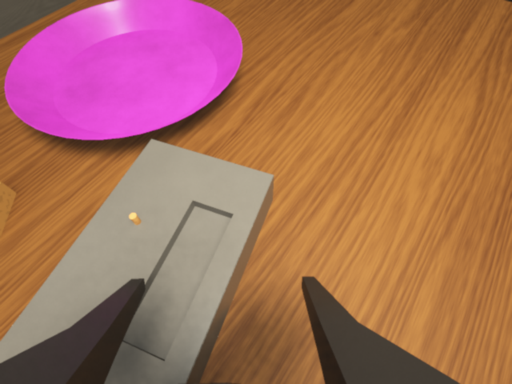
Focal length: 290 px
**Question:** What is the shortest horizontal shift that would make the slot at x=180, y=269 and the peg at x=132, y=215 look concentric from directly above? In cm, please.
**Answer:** 5 cm

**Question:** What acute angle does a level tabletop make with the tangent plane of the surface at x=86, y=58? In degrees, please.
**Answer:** 0°

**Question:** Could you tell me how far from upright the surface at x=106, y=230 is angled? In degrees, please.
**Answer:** 90°

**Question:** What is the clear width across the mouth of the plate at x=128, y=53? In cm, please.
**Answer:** 23 cm

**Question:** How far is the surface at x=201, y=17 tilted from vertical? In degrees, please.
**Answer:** 49°

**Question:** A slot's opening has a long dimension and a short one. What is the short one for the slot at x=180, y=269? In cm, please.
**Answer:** 3 cm

